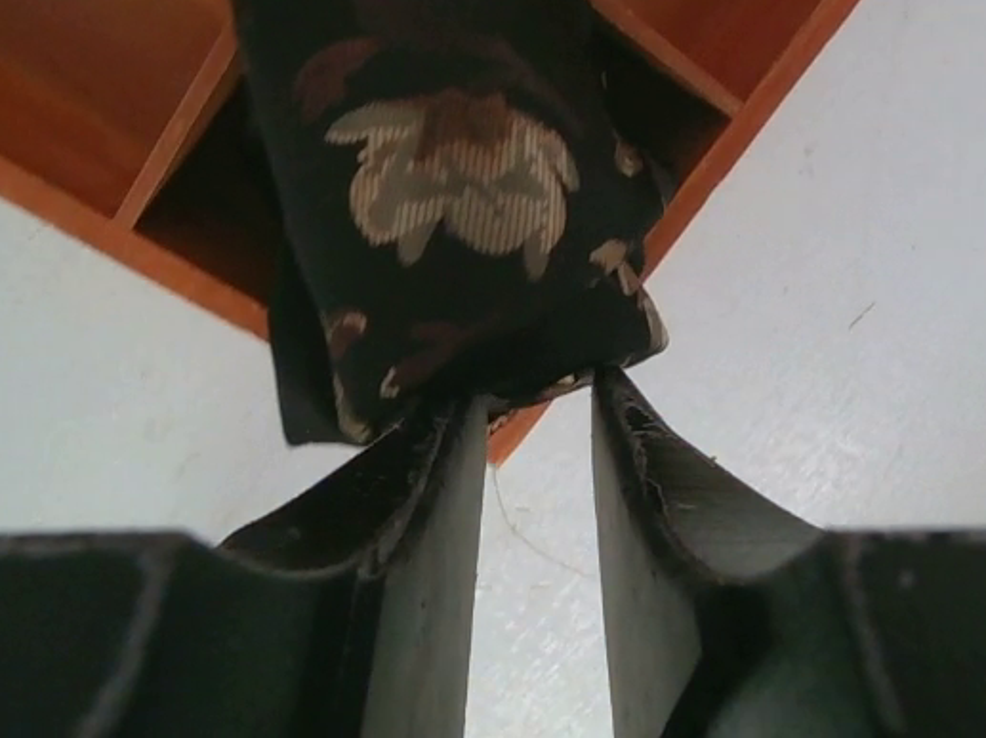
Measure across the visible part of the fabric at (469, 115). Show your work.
Actual span: about 4.7 cm
Edge pixels: (264, 142), (604, 98)
Span in the image = sqrt((604 - 264)^2 + (142 - 98)^2) = 343 px
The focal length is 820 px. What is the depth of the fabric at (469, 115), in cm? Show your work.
Distance = focal length * actual span / span in the image = 820 * 4.7 / 343 = 11.2 cm
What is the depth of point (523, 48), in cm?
11.0
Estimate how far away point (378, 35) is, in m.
0.105
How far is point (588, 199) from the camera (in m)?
0.110
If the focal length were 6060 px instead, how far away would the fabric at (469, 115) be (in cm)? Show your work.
Distance = focal length * actual span / span in the image = 6060 * 4.7 / 343 = 83.0 cm
